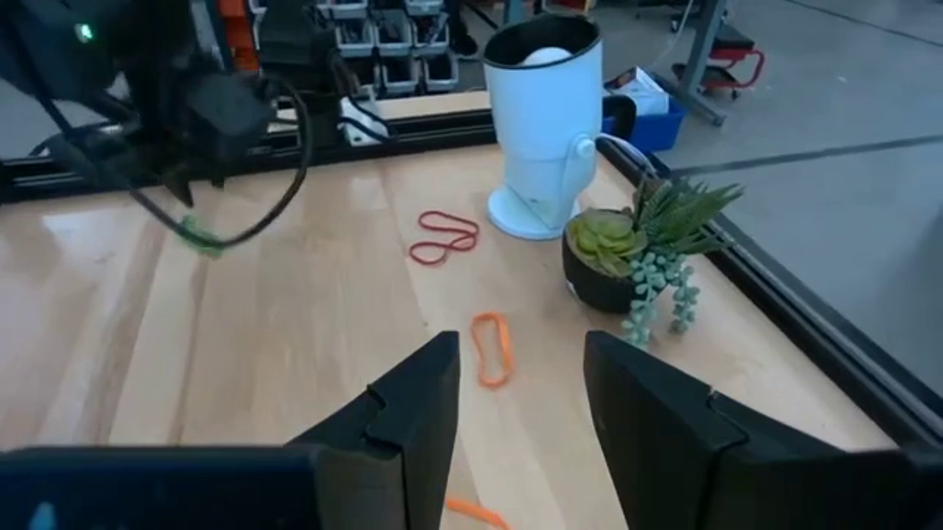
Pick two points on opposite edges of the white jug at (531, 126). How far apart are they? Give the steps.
Physical span ≈ 10.0 cm
Endpoints: (494, 128), (602, 125)
Apparent span = √((602 − 494)² + (128 − 125)²) = 108 px
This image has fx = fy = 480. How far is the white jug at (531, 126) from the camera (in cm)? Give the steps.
Depth = focal length × physical span ÷ apparent span = 480 × 10.0 ÷ 108 = 44.4 cm
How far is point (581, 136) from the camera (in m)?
0.429
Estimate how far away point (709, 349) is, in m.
0.397
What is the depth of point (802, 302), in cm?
42.1
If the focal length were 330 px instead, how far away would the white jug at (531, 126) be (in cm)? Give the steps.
Depth = focal length × physical span ÷ apparent span = 330 × 10.0 ÷ 108 = 30.6 cm
